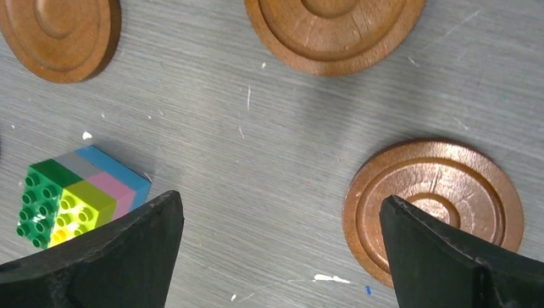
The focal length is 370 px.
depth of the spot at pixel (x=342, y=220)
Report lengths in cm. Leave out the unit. 25
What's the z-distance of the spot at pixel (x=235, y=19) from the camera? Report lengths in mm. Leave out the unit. 246
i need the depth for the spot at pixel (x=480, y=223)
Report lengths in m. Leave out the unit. 0.22
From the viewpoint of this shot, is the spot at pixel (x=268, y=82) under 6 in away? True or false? False
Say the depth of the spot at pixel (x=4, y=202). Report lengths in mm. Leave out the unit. 375
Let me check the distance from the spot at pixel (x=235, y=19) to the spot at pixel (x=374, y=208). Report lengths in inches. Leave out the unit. 6
